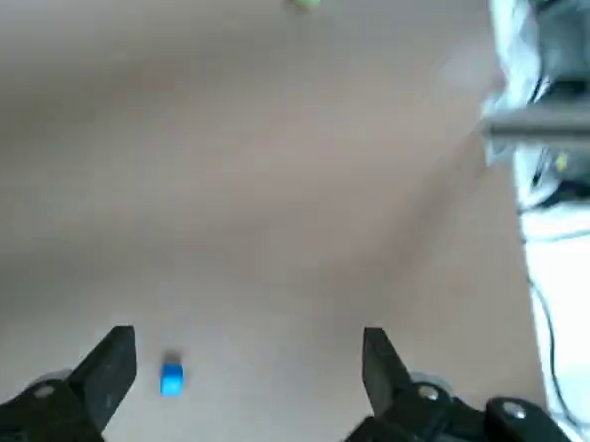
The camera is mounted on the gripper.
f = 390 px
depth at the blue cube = 384 mm
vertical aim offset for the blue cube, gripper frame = down 151 mm
